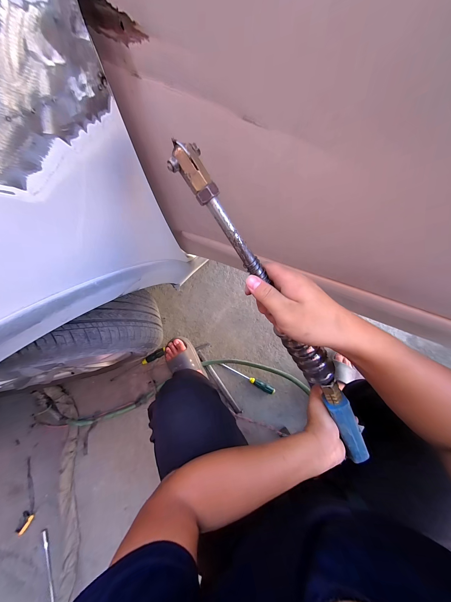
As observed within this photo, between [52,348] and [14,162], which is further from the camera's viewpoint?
[52,348]

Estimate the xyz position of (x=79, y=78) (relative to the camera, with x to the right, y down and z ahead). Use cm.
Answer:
(-12.3, -18.7, 18.2)

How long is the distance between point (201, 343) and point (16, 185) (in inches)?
30.06

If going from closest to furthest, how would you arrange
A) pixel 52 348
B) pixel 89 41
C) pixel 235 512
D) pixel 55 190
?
pixel 89 41
pixel 55 190
pixel 235 512
pixel 52 348

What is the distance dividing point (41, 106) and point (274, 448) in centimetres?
47.9

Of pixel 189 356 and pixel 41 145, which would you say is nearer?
pixel 41 145

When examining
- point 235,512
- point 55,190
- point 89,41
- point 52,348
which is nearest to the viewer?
point 89,41

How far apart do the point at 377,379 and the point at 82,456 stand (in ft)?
3.27

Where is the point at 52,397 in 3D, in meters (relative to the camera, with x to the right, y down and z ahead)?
(-0.647, 0.359, 0.810)

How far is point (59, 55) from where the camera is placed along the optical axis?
16.7 centimetres

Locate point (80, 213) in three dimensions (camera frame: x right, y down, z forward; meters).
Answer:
(-0.176, -0.106, 0.262)

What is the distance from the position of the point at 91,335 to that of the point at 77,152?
32.6 centimetres

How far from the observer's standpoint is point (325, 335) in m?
0.22

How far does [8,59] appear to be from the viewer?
0.15 meters

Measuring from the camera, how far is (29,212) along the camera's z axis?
0.741 ft

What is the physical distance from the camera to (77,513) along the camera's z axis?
0.75 meters

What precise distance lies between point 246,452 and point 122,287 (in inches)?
13.54

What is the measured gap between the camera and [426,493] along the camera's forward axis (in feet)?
1.22

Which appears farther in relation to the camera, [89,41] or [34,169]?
[34,169]

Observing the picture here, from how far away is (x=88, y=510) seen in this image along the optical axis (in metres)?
0.76

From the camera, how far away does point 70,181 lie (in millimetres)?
232

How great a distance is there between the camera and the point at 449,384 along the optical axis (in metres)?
0.24

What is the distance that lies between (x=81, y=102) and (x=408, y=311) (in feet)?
1.86
